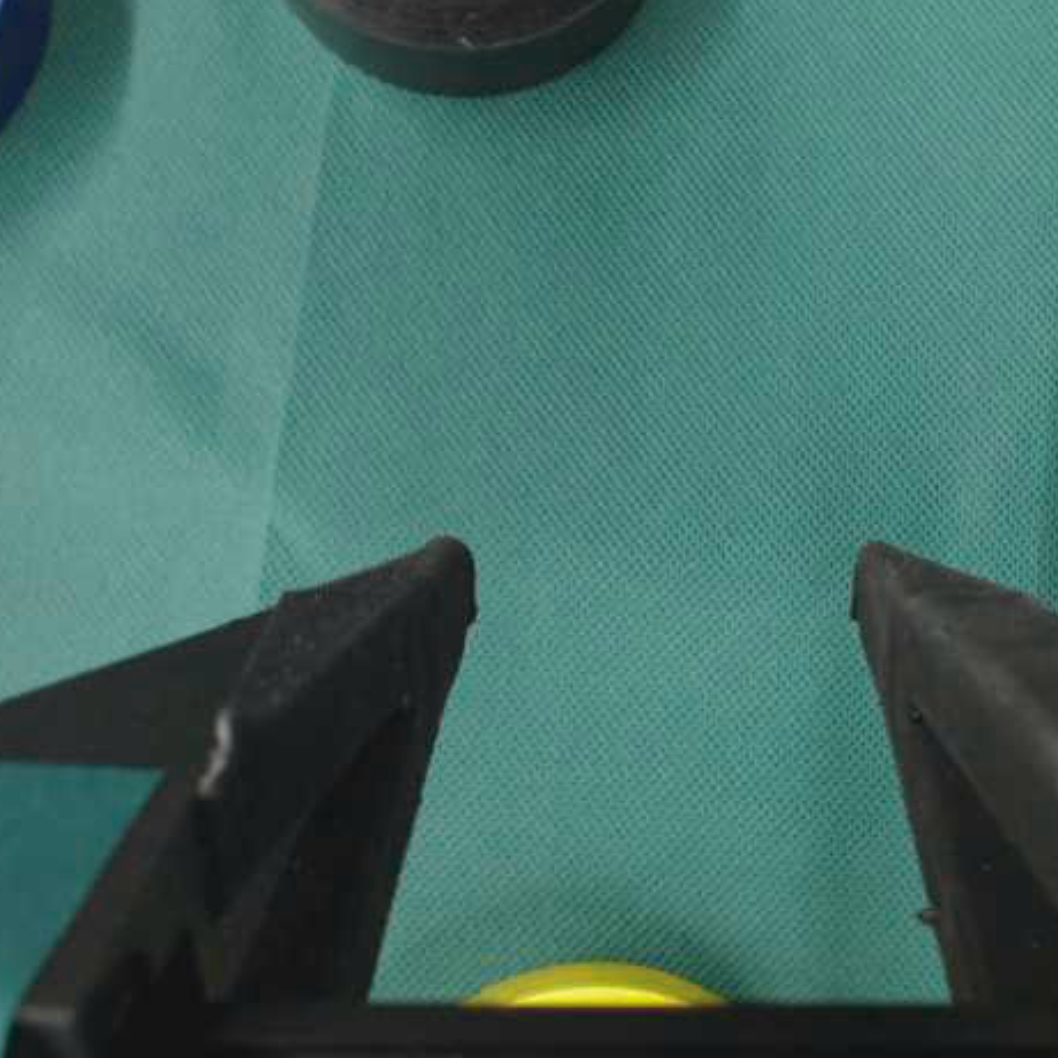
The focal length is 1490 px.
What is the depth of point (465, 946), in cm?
23.3
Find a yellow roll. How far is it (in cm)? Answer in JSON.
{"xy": [592, 985], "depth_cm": 22.0}
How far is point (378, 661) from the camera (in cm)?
12.5
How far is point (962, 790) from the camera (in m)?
0.13
